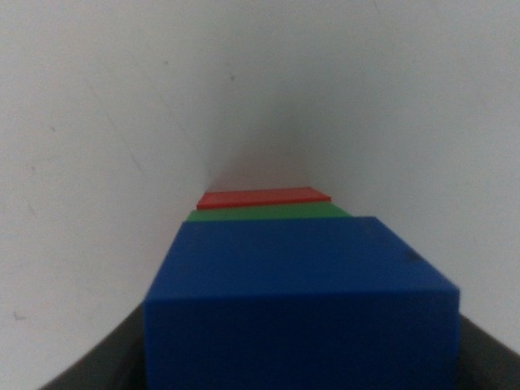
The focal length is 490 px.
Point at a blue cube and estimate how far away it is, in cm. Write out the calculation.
Pixel: (297, 303)
Opposite edges: (144, 305), (457, 302)
Apparent size = √((457 - 144)² + (305 - 302)²) = 313 px
Actual size ≈ 5.7 cm
Distance = focal length · actual size / apparent size = 490 · 5.7 / 313 = 8.9 cm
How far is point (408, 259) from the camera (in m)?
0.109
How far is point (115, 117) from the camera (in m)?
0.217
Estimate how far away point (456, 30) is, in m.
0.226
